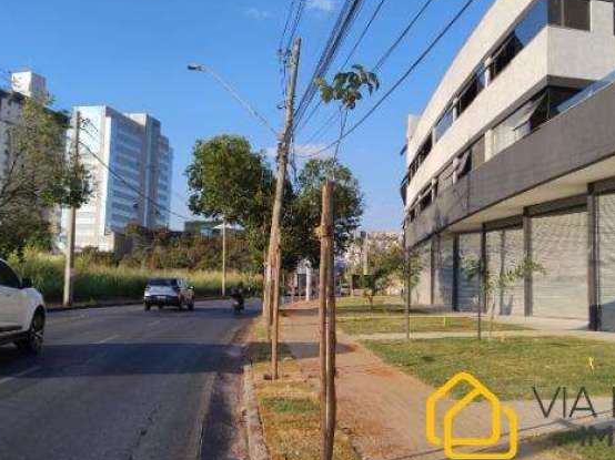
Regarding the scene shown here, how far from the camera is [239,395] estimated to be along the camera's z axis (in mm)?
11080

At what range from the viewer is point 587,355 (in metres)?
13.8

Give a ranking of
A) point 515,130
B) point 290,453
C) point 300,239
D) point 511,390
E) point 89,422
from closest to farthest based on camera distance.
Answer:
point 290,453 < point 89,422 < point 511,390 < point 515,130 < point 300,239

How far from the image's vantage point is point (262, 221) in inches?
1258

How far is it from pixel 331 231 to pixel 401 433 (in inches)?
111

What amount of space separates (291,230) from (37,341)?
17810 millimetres

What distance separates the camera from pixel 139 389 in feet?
36.0

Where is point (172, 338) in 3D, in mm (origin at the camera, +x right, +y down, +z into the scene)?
(-3625, 2926, 19818)

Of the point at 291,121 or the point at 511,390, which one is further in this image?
the point at 291,121

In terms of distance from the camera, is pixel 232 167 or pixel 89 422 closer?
pixel 89 422

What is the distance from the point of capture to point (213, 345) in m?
18.7

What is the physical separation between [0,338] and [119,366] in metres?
2.09

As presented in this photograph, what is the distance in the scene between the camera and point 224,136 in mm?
31140

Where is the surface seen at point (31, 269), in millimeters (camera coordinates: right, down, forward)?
(-14843, 2152, 39807)

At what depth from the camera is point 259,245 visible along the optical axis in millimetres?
32663

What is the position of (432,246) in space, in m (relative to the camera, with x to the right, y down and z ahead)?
(7.52, 1.00, 44.13)

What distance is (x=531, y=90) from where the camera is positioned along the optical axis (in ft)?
79.8

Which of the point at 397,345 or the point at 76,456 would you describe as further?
the point at 397,345

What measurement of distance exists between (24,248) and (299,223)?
14369 mm

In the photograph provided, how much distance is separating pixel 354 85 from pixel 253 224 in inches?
1002

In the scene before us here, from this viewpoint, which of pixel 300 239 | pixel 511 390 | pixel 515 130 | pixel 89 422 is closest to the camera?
pixel 89 422

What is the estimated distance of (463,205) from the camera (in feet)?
104

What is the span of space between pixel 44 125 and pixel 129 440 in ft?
75.6
